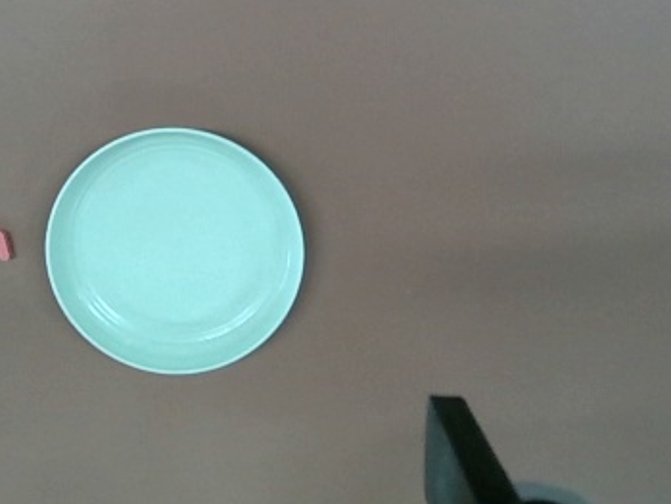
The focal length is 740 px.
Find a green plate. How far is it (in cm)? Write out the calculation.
Pixel: (177, 248)
Edges: (45, 252), (305, 252)
Size in pixels = 305 − 45 = 260 px
Actual size ≈ 20.1 cm
Depth = focal length × actual size ÷ size in pixels = 740 × 20.1 ÷ 260 = 57.2 cm
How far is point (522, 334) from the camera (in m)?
0.602
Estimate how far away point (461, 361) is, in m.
0.607
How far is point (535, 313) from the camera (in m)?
0.599
